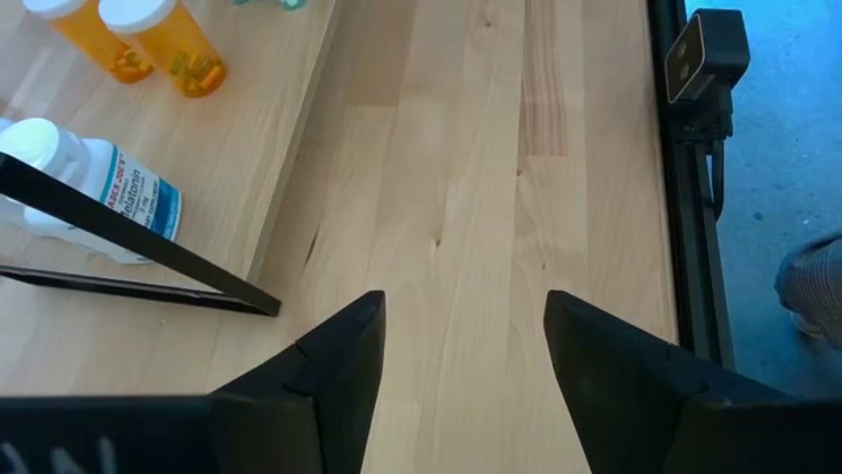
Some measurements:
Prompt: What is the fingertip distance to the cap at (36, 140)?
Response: approx 8.4 in

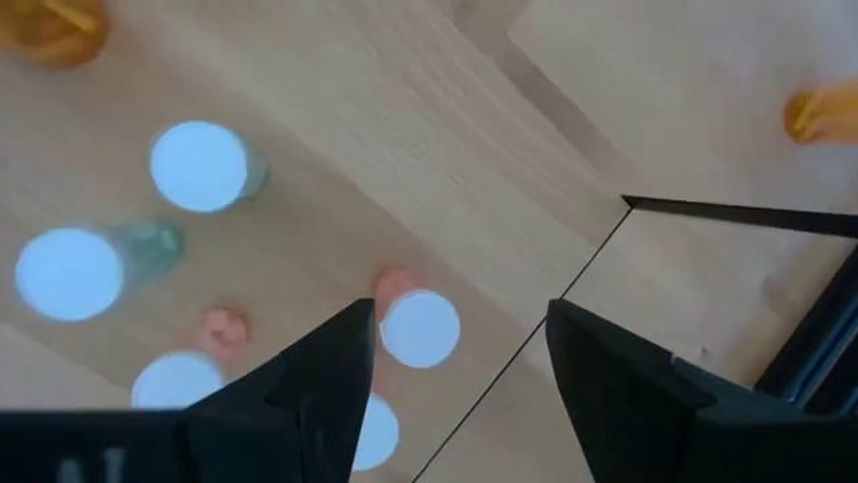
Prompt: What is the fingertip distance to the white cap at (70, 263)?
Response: approx 4.4 in

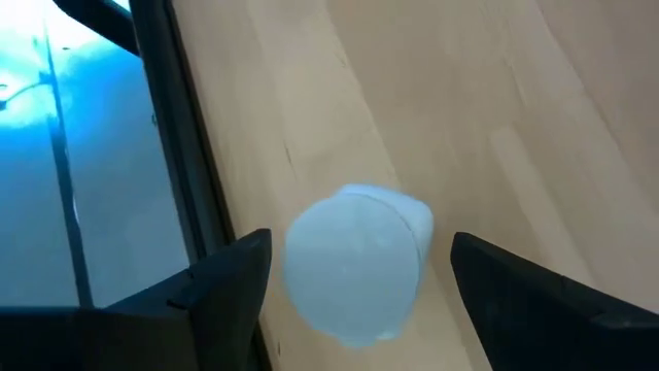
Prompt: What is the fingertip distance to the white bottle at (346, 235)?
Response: approx 0.9 in

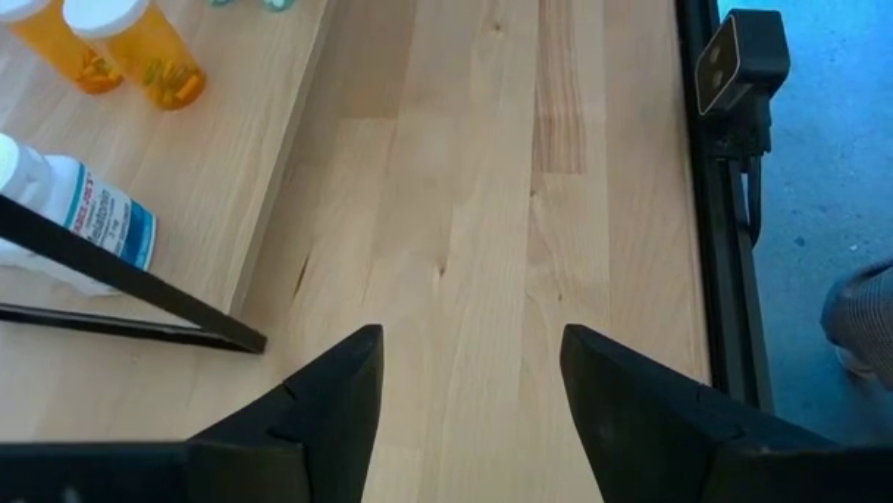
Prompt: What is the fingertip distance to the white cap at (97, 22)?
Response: approx 10.8 in

